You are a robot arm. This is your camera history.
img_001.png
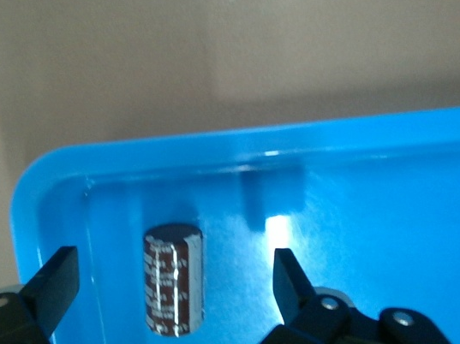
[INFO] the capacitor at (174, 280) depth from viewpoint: 6 inches.
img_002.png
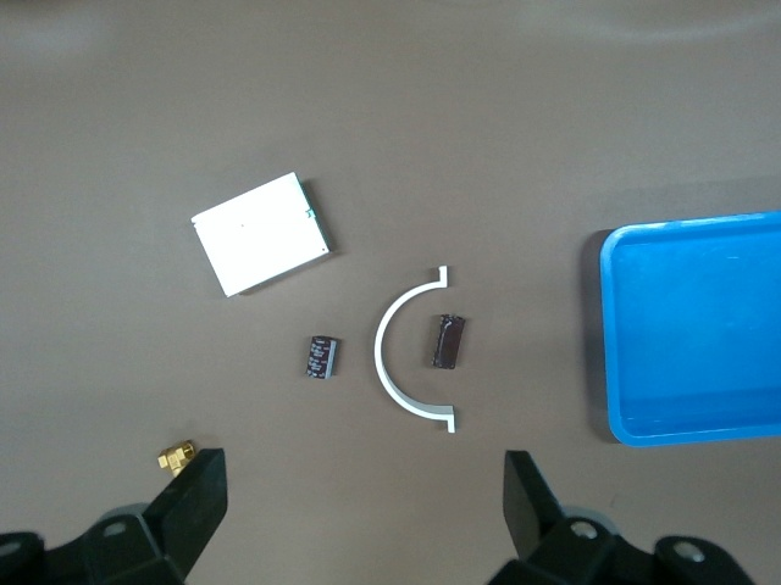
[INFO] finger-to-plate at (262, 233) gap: 16 inches.
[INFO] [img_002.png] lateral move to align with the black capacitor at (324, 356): Left by 3 inches.
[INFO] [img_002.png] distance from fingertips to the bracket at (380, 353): 16 inches.
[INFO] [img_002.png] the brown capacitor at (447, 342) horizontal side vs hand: Right.
